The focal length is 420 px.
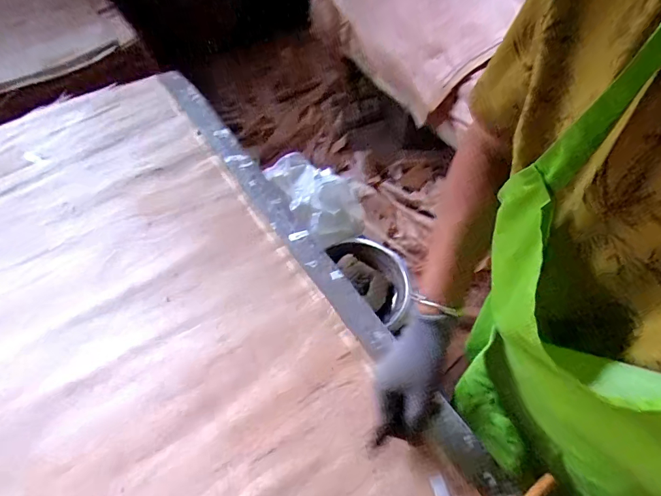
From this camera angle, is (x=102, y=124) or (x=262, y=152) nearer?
(x=102, y=124)

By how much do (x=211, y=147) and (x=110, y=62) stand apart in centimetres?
121.3

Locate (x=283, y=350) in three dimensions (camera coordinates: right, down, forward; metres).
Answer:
(-0.061, 0.132, 0.536)

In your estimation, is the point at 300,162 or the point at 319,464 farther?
the point at 300,162

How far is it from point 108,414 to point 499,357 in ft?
1.52

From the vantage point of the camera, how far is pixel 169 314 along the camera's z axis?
0.58 meters

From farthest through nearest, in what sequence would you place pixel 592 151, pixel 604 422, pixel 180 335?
pixel 180 335, pixel 604 422, pixel 592 151

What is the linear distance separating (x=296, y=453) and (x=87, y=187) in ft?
1.92

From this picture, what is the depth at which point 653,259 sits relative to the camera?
23.4 cm

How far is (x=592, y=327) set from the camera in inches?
11.02

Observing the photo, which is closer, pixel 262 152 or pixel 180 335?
pixel 180 335

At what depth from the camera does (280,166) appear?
0.75 metres

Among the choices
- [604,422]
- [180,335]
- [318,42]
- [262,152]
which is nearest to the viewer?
[604,422]

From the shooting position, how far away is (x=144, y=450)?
0.47 meters

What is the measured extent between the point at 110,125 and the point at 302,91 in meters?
1.34

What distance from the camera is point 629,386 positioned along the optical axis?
0.23 metres

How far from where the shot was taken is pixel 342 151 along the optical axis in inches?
84.13

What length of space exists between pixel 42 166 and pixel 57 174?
45mm

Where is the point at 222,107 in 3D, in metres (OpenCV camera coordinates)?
(-0.534, -0.695, 2.058)

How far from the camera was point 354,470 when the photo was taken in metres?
0.45

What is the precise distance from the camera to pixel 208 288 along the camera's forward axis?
23.68 inches

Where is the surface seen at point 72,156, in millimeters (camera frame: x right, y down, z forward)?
(-496, -176, 801)

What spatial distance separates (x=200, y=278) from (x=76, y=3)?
1.21m
